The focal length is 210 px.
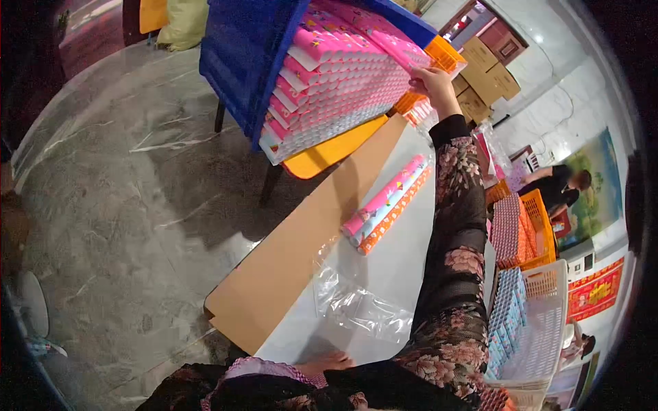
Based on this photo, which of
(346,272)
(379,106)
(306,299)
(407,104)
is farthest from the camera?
(407,104)

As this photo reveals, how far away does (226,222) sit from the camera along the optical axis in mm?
819

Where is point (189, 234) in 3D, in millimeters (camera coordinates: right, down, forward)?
(-530, 125, 734)

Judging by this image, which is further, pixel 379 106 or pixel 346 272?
pixel 379 106

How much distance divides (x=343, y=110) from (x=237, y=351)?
2.061ft

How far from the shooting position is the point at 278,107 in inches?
14.93

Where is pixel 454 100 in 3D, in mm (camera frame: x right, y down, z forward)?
(236, -181, 281)

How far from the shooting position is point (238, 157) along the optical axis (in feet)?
3.190

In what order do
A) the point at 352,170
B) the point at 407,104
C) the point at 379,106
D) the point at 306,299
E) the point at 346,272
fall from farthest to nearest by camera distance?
the point at 407,104, the point at 379,106, the point at 352,170, the point at 346,272, the point at 306,299

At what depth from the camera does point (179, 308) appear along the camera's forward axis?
623 mm

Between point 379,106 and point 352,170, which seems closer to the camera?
point 352,170

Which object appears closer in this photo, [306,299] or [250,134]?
[306,299]

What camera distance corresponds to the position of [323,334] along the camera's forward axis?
1.275 ft

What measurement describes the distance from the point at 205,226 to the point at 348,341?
0.685 metres

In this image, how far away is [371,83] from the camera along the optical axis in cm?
48.2

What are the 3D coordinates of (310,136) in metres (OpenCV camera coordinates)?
(-0.025, -0.174, 0.529)

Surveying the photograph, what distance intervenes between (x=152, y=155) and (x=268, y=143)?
0.793 metres

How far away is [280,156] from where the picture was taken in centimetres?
50.5

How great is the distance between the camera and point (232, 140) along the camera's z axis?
3.210 feet

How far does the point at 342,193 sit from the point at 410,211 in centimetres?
21.9

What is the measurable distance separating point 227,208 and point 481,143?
2.110m

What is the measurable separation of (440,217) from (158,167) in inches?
43.03

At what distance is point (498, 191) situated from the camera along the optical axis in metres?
1.587
